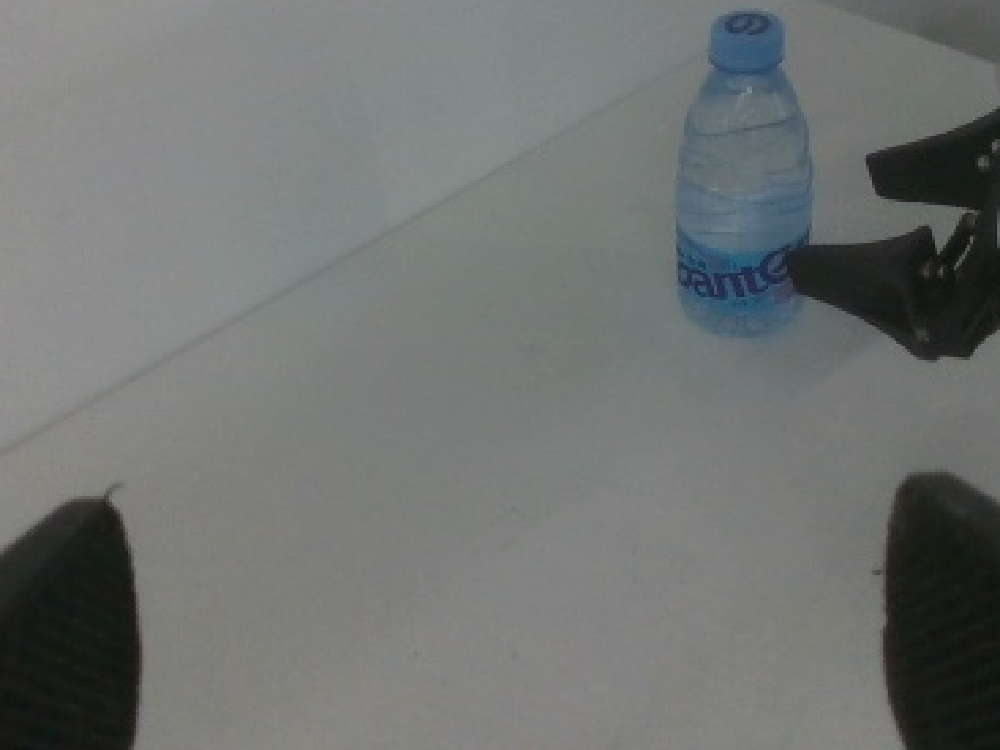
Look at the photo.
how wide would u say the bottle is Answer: Roughly 6cm
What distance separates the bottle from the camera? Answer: Roughly 54cm
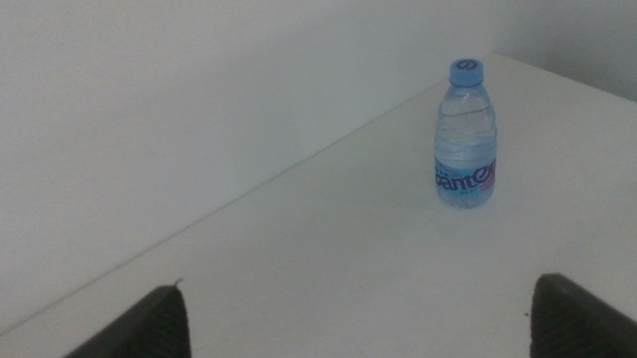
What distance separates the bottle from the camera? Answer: Roughly 55cm
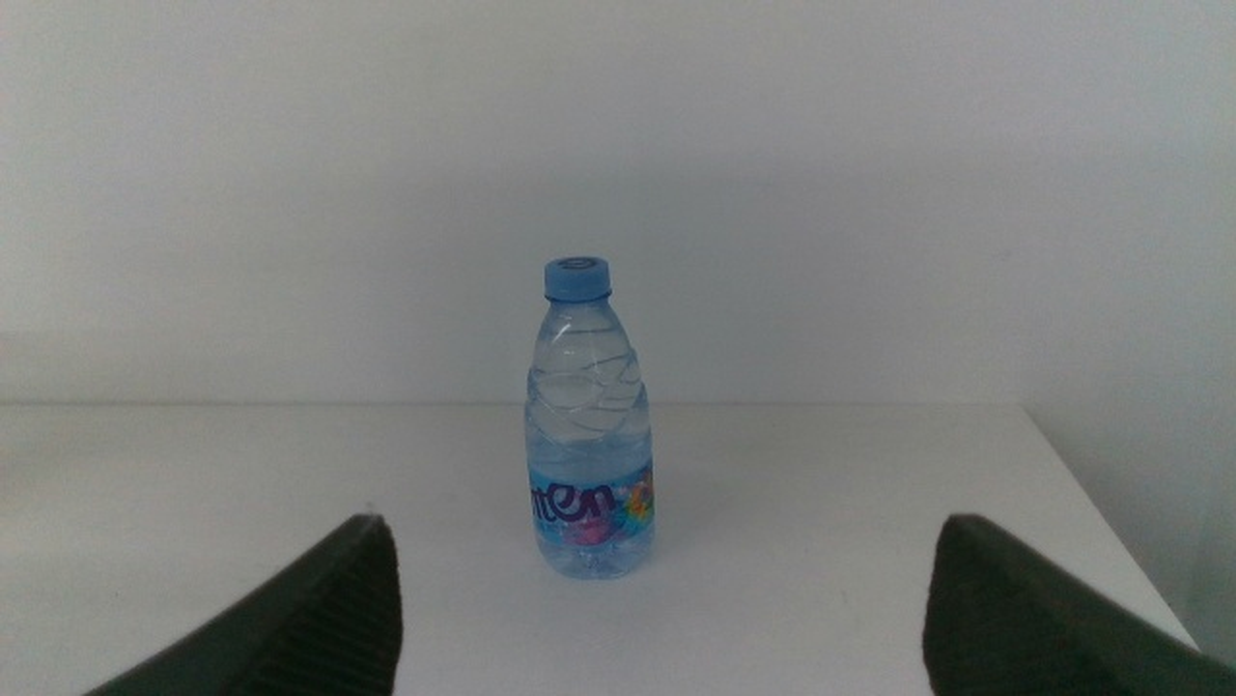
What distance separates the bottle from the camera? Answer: Roughly 43cm
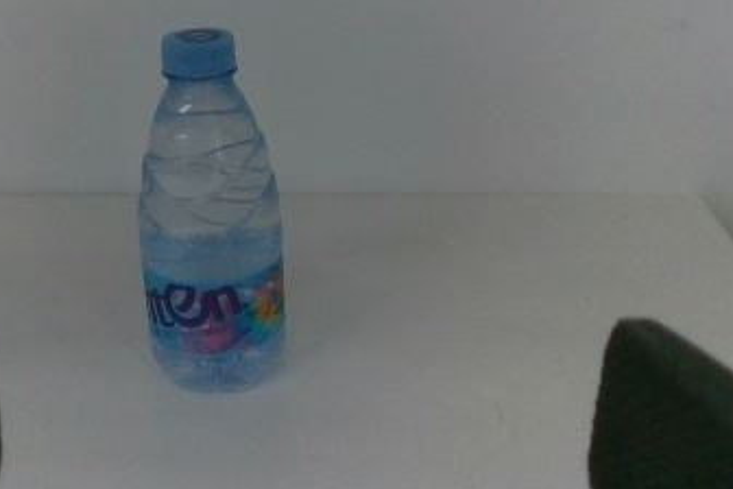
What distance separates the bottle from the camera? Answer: Roughly 42cm
